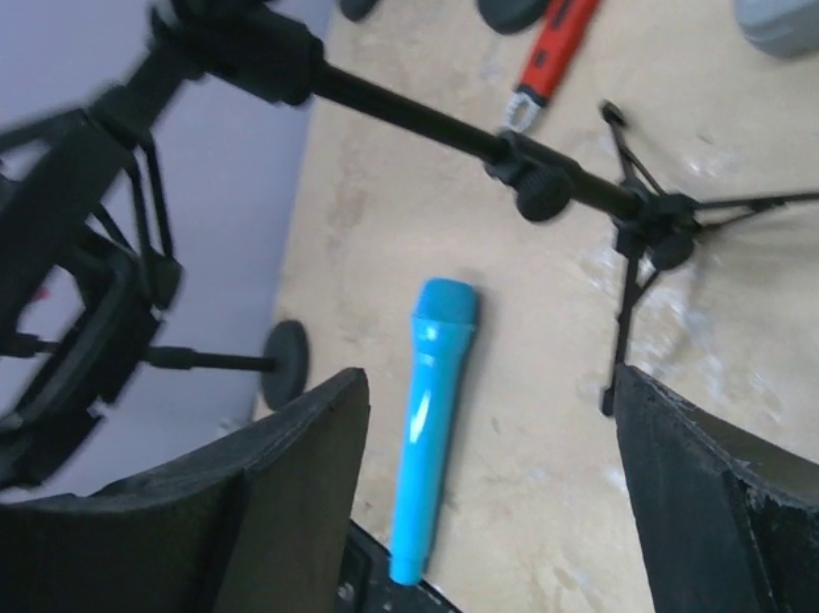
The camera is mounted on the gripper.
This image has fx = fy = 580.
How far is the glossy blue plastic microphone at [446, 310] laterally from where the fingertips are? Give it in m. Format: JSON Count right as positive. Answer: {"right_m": -0.032}
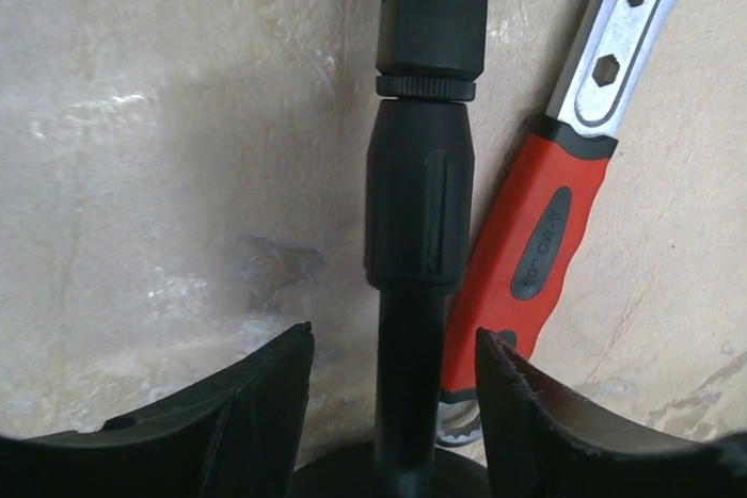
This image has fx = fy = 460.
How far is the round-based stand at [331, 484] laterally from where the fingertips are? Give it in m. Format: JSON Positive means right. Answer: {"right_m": -0.025}
